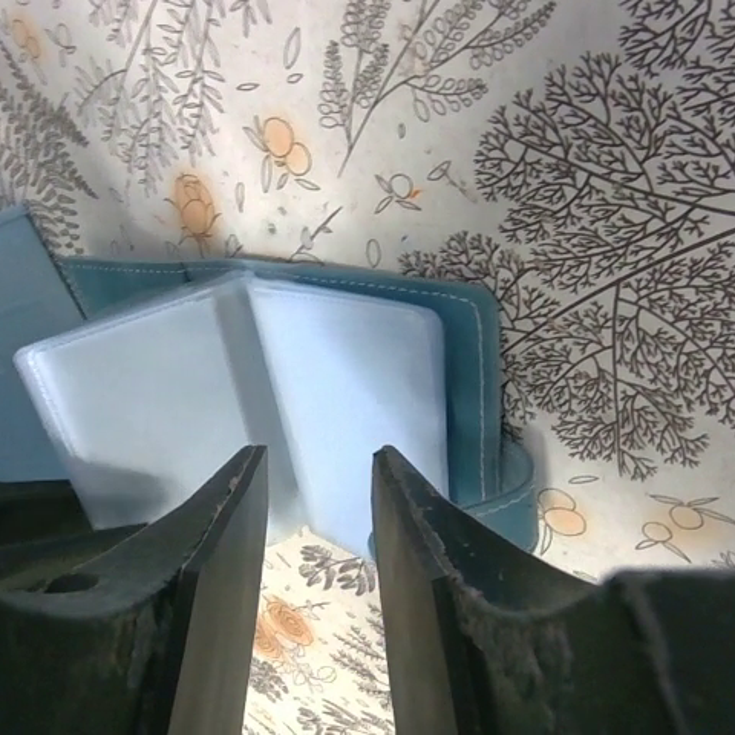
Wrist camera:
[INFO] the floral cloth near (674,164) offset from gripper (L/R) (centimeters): 6 to the right
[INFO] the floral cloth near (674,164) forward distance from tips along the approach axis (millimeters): 18
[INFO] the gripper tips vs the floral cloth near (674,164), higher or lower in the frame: lower
